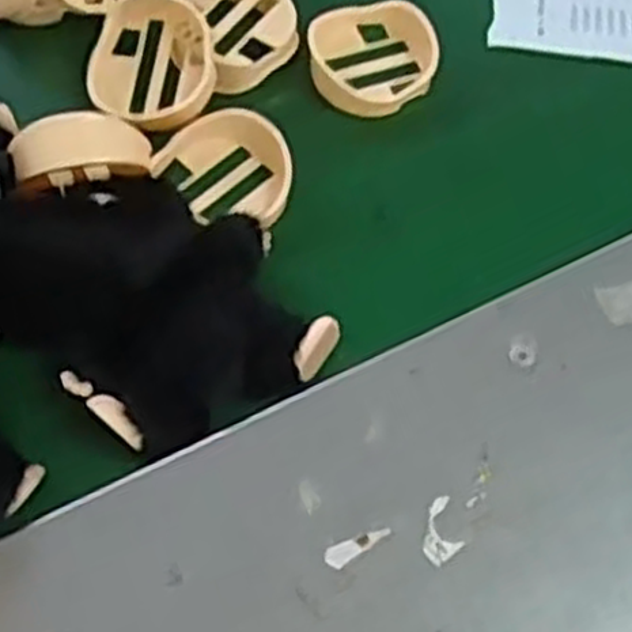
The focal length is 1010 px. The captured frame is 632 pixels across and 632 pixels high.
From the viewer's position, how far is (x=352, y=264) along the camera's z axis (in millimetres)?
415

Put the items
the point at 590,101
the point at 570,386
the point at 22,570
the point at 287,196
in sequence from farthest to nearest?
the point at 590,101
the point at 287,196
the point at 570,386
the point at 22,570

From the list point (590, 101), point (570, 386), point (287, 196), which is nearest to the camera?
point (570, 386)

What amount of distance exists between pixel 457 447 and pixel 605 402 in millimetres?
58

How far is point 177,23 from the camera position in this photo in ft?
1.478

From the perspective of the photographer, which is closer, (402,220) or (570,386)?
(570,386)

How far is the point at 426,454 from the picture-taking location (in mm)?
353

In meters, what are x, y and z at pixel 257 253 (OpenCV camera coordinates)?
(-0.023, -0.024, 0.397)

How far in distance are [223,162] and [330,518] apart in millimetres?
173

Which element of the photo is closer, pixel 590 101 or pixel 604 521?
pixel 604 521

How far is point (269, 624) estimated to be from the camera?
12.62 inches

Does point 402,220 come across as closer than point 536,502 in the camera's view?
No

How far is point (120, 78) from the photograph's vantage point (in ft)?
1.475

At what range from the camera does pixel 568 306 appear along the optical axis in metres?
0.381

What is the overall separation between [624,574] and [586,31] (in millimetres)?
270

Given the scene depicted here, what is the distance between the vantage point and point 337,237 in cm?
41.9

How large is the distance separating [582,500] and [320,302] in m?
0.126

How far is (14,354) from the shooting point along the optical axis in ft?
1.303

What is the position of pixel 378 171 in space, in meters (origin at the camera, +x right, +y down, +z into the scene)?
(0.027, -0.062, 0.443)

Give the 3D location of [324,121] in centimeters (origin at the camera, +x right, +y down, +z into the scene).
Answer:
(0.4, -8.5, 44.9)

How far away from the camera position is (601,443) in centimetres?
35.6

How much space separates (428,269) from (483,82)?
4.12 inches

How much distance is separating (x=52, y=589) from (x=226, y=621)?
0.192ft
